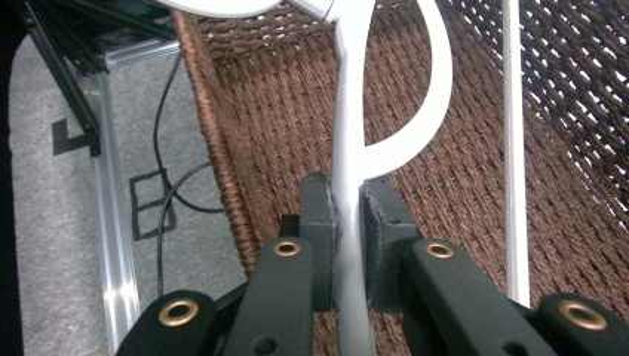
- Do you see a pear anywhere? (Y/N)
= N
